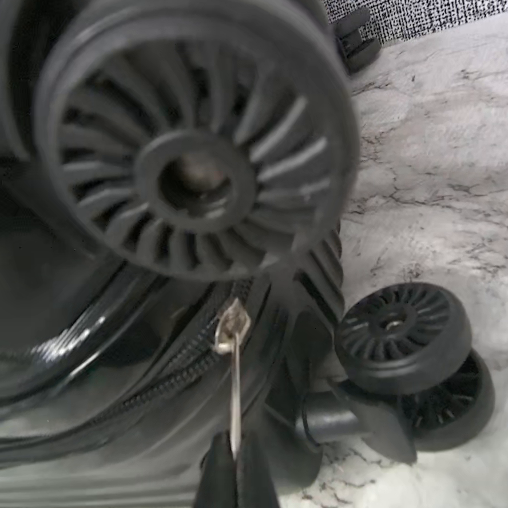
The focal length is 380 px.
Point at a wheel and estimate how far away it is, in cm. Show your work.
Pixel: (405, 330)
Edges: (340, 362), (466, 316)
Span in the image = √((466 - 340)² + (362 - 316)²) = 134 px
Physical span ≈ 4.6 cm
Distance = focal length × physical span / span in the image = 380 × 4.6 / 134 = 13.0 cm
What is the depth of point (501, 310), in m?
0.178
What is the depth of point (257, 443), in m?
0.089
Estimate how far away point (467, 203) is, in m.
0.226
